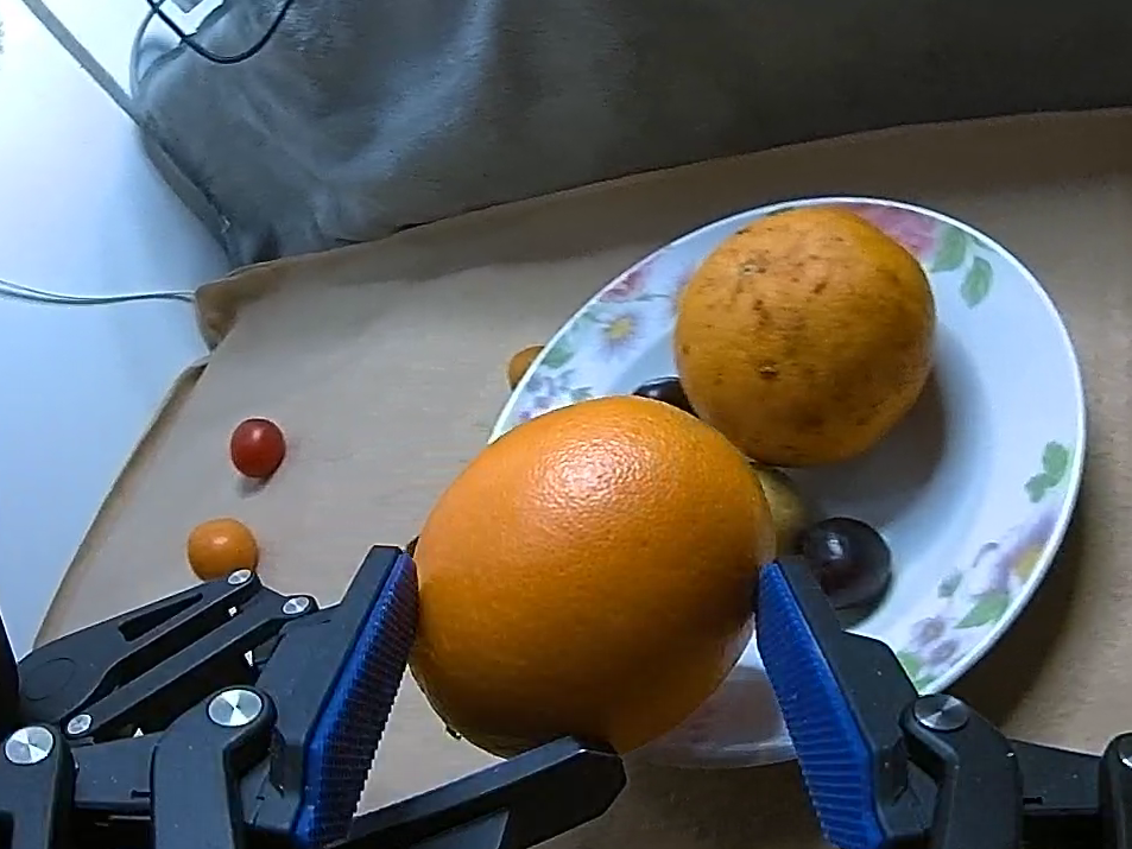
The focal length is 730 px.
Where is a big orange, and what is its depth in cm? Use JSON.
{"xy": [589, 562], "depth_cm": 11.0}
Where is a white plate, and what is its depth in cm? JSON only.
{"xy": [966, 492], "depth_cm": 16.2}
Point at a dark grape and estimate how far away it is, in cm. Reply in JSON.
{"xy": [847, 556], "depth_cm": 16.0}
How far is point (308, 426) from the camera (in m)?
0.383
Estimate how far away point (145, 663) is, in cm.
14.5
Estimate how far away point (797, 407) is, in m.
0.167
